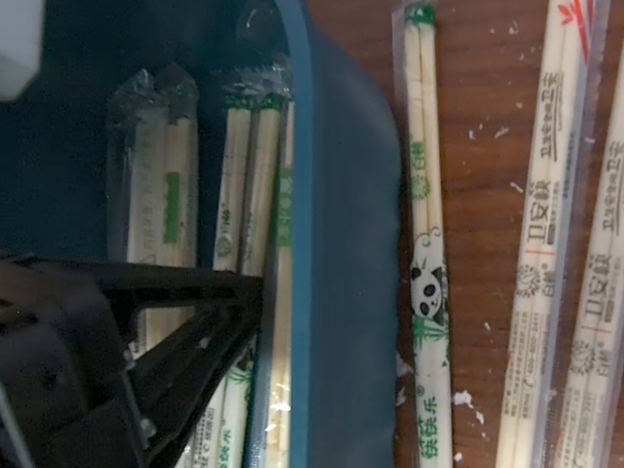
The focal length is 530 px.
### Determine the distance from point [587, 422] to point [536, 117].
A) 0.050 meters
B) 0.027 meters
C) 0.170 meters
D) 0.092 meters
D

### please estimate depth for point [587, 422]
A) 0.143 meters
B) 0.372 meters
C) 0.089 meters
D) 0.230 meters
A

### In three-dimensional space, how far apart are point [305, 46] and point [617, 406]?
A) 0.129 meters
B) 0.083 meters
A

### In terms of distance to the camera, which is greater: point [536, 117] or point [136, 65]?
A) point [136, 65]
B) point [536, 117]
A

